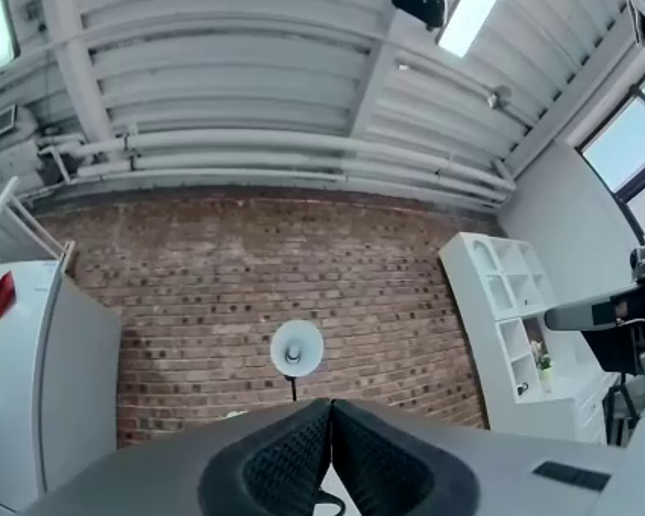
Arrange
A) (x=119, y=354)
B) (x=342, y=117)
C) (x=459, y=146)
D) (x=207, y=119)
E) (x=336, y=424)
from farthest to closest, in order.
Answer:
(x=459, y=146) > (x=342, y=117) > (x=207, y=119) > (x=119, y=354) > (x=336, y=424)

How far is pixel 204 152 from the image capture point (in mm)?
1398

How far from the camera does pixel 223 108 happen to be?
1.485 m

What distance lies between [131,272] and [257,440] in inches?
61.14

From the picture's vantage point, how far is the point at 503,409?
0.960 m

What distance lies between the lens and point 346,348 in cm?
119.4

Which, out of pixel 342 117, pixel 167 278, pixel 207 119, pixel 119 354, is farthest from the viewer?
pixel 342 117

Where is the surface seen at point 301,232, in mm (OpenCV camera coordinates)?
(-143, -171, 1548)

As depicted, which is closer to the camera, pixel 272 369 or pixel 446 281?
pixel 272 369

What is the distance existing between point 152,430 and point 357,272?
1.456 m

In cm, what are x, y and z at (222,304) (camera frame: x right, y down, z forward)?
(-55.0, 24.5, 117.6)

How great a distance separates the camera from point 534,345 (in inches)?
48.71

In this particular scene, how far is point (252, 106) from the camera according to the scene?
1.528 meters

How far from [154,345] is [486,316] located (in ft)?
6.260

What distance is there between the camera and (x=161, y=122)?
142.2cm

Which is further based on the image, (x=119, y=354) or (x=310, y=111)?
(x=310, y=111)

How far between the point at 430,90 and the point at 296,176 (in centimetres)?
128.8

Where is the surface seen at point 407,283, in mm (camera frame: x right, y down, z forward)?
(592, 167, 1525)

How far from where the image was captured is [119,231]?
1258 mm

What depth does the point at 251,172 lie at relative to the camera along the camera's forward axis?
152.9 cm

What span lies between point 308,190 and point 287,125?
0.550 metres

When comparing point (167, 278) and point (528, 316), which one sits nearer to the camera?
point (167, 278)

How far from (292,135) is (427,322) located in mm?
1496
